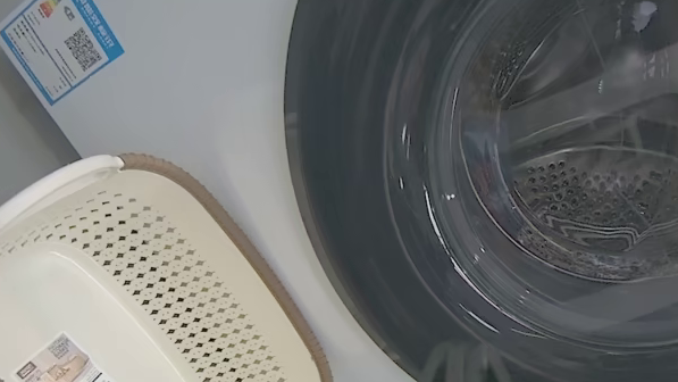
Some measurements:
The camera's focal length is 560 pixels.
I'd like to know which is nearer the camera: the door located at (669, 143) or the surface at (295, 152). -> the door located at (669, 143)
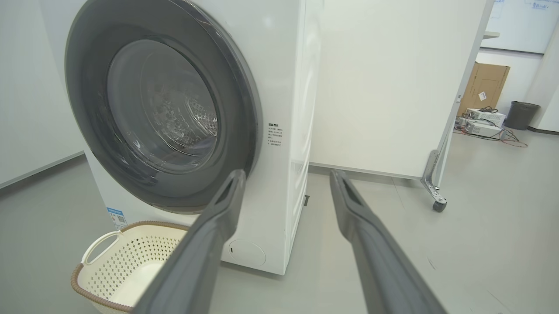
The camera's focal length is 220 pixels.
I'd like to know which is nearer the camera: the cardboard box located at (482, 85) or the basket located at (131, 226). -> the basket
